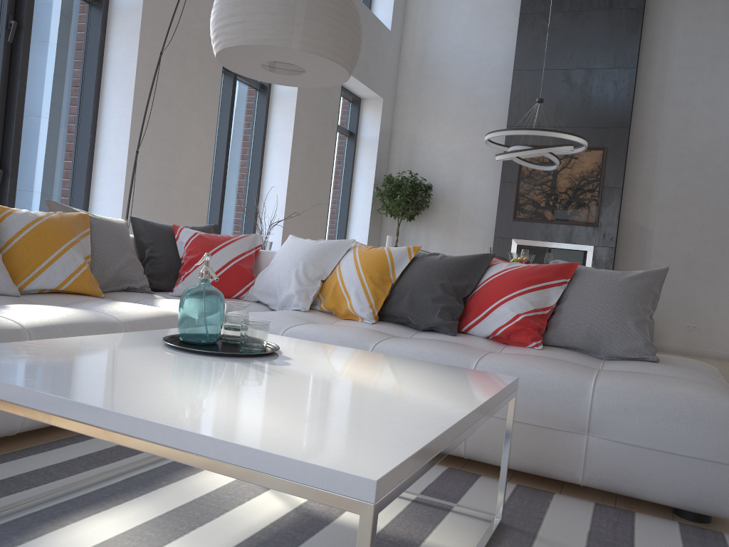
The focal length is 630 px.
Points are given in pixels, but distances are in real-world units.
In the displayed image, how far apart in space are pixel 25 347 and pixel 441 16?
8.68 m

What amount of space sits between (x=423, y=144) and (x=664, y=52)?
3258 mm

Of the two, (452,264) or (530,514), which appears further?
(452,264)

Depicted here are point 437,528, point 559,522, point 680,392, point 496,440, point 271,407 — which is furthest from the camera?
point 496,440

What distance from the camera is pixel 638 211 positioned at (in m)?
7.94

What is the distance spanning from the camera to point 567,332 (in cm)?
280

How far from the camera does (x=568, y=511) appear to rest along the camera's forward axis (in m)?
2.02

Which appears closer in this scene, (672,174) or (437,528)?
(437,528)

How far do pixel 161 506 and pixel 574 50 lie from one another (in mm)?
7845

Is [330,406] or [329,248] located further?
[329,248]

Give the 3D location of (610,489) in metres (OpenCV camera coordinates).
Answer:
(0.82, 0.72, 2.11)

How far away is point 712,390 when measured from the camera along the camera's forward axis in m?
2.09

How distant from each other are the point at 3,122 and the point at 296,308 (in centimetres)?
262

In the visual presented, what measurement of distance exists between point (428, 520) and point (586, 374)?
0.81 metres

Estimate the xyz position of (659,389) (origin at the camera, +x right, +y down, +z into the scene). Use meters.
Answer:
(0.98, 0.38, 2.10)

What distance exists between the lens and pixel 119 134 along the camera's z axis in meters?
4.75

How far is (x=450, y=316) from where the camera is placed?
9.62ft

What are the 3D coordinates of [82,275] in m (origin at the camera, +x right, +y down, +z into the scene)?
(-1.27, 0.01, 2.86)

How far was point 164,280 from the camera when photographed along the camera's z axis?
3.55 meters

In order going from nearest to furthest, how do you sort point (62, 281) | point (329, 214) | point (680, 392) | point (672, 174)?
point (680, 392)
point (62, 281)
point (672, 174)
point (329, 214)

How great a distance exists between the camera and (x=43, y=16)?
176 inches

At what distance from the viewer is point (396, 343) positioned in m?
2.51

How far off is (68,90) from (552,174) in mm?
5680
